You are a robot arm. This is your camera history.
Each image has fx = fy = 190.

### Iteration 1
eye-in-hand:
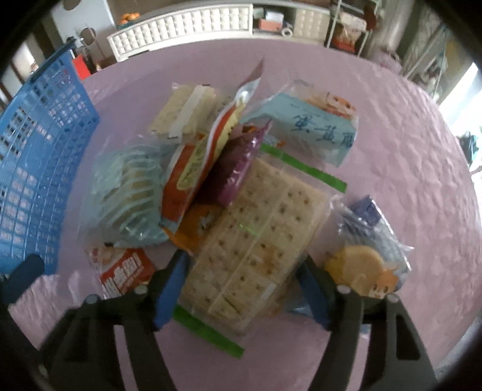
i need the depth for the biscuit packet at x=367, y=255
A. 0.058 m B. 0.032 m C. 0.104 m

C. 0.104 m


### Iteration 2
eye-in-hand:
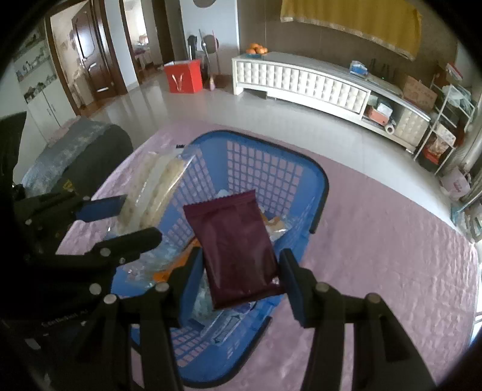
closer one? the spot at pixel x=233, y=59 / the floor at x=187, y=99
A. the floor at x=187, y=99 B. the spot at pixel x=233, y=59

B. the spot at pixel x=233, y=59

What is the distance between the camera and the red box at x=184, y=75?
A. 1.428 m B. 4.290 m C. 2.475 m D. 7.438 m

A. 1.428 m

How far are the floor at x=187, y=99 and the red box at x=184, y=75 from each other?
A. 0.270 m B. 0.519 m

A. 0.270 m

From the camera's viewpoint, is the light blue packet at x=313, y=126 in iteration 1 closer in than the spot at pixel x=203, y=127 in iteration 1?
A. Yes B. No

A. Yes

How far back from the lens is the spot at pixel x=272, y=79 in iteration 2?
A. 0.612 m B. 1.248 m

B. 1.248 m

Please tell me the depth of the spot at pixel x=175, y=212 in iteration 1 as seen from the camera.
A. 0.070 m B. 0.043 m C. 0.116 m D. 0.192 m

C. 0.116 m

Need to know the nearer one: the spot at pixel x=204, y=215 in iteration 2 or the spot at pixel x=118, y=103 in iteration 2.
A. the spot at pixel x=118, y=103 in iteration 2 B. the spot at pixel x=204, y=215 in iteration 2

B. the spot at pixel x=204, y=215 in iteration 2

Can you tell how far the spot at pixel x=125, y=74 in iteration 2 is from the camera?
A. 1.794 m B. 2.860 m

A. 1.794 m

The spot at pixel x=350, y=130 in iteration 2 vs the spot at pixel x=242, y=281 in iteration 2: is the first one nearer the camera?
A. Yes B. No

B. No

